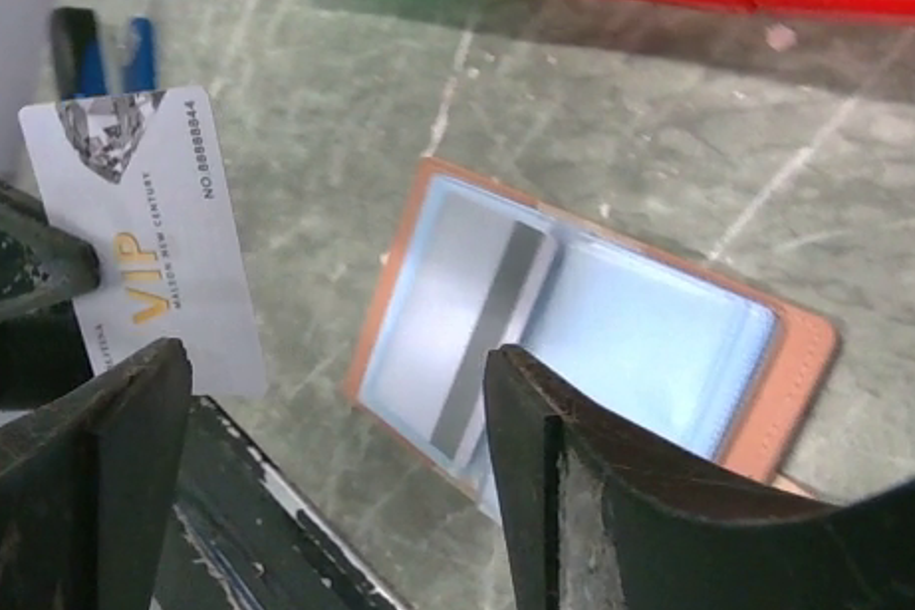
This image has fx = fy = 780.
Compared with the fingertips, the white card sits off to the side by 5.8 cm left.
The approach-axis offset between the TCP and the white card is 6.4 cm.
